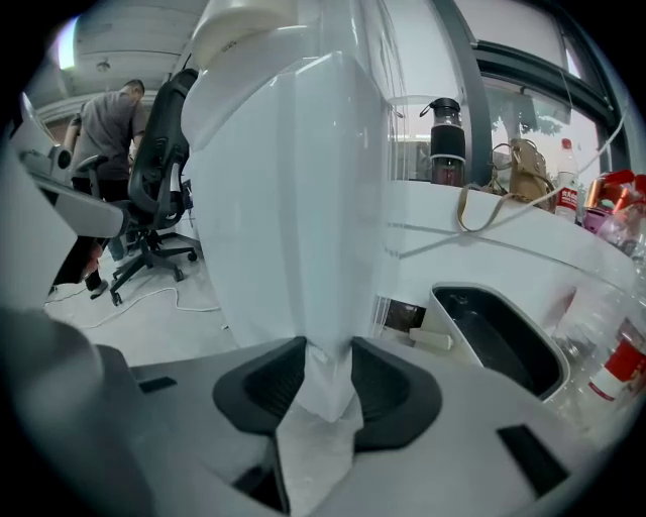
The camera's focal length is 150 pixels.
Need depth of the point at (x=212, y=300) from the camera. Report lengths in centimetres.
52.1 centimeters.
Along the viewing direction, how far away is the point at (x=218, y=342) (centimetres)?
34.3 centimeters.
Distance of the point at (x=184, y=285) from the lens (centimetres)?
62.1 centimeters.
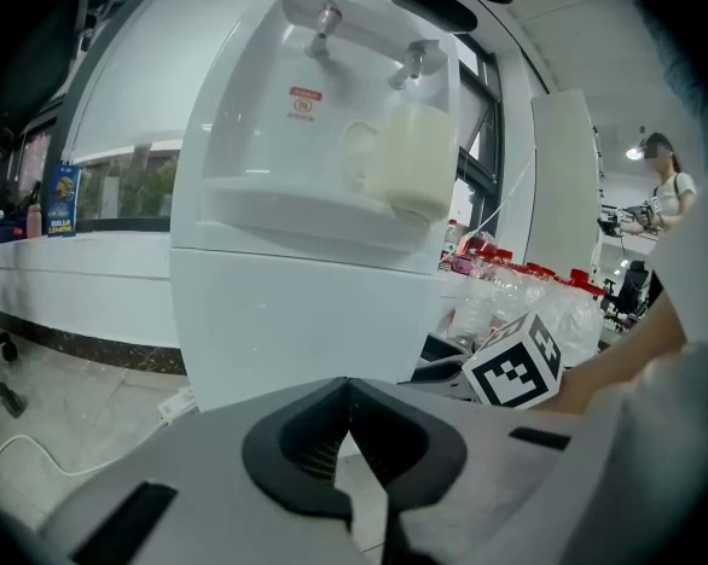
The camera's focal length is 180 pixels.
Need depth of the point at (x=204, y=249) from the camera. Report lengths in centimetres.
12.8 centimeters.
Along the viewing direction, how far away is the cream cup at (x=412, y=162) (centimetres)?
12.7 centimeters.
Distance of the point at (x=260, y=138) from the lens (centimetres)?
14.1 centimeters.
